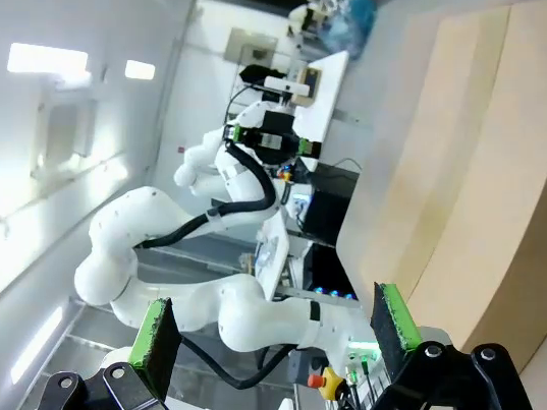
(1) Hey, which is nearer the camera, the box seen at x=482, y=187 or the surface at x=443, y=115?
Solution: The box seen at x=482, y=187.
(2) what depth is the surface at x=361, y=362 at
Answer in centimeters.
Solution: 78.7 centimeters.
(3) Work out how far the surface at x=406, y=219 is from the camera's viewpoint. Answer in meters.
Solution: 0.402 meters.
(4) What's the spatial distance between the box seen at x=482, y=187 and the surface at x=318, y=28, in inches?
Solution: 186.4 inches.
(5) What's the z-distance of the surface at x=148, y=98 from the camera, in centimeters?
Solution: 431.4 centimeters.
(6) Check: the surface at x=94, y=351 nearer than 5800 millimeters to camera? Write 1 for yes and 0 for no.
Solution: 1
